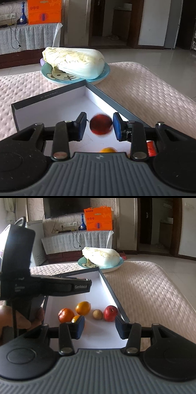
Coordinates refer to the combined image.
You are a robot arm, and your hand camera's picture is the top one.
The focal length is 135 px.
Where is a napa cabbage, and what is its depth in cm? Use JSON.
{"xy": [75, 61], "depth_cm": 35.1}
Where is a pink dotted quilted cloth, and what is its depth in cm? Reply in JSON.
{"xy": [146, 86], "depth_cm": 38.9}
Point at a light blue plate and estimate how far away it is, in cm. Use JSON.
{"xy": [100, 77], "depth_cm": 37.4}
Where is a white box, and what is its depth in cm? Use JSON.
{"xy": [57, 105], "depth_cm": 27.3}
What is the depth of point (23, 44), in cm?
138.5
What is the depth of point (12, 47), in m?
1.336
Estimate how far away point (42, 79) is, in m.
0.377
